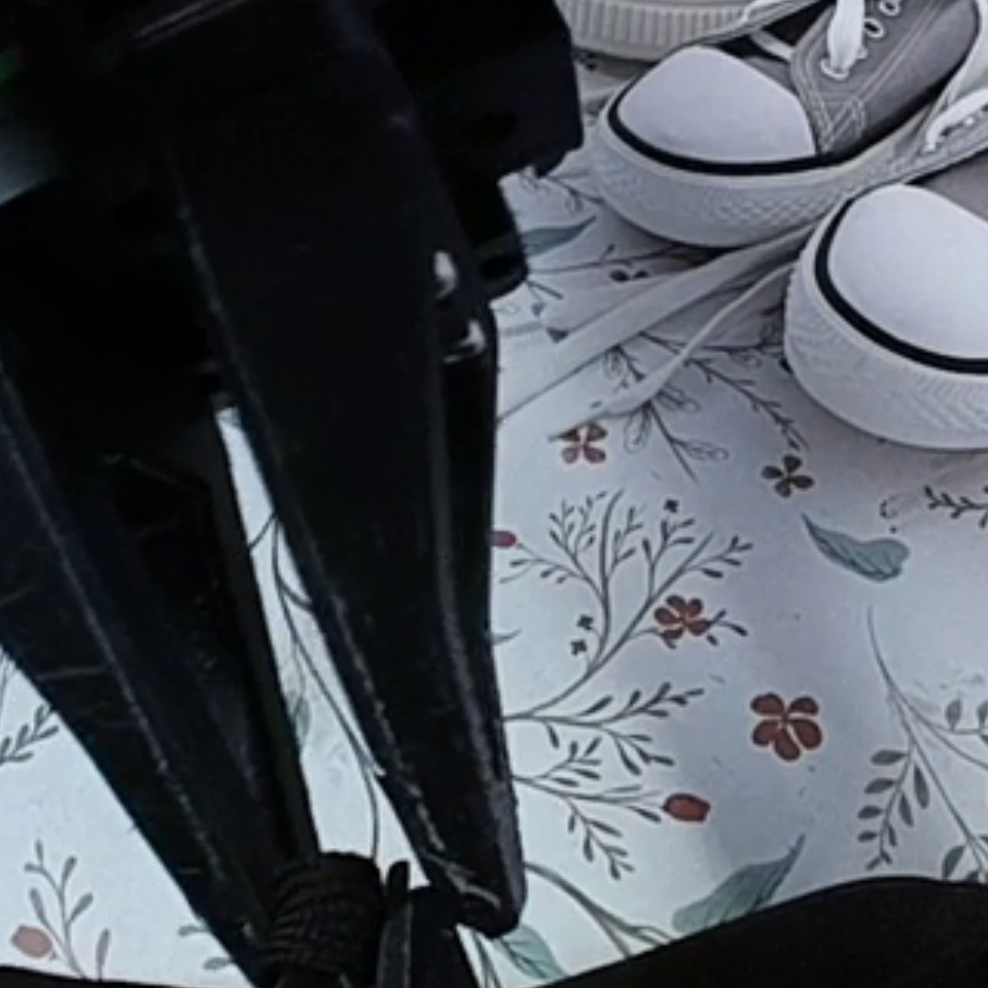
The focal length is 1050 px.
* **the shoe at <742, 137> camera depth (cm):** 29
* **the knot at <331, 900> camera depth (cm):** 9
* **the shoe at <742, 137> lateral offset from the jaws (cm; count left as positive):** -11
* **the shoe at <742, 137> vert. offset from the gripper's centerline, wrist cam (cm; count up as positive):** 3
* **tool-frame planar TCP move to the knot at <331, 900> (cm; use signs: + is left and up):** [0, 1]
